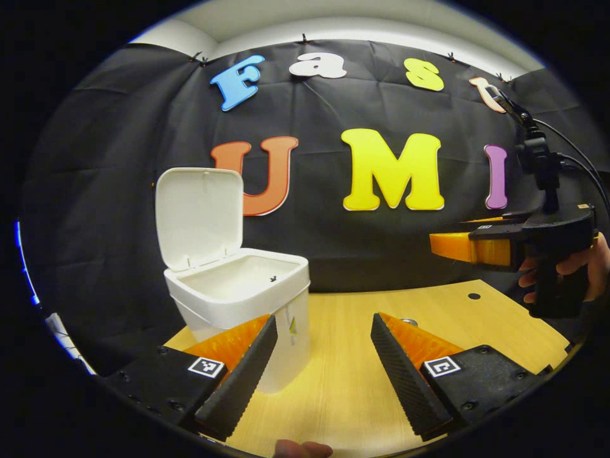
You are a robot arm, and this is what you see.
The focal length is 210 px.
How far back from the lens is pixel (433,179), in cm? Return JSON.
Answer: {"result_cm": 55.3}
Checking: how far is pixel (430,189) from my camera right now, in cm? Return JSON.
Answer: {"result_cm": 55.8}
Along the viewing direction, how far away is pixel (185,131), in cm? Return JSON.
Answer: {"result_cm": 62.0}
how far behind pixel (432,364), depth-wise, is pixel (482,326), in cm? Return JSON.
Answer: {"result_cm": 29.9}
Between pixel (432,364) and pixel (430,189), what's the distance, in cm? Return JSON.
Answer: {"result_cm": 64.8}
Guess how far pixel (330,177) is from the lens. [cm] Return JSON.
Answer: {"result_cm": 60.3}
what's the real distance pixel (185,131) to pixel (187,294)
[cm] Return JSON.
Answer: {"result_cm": 74.2}
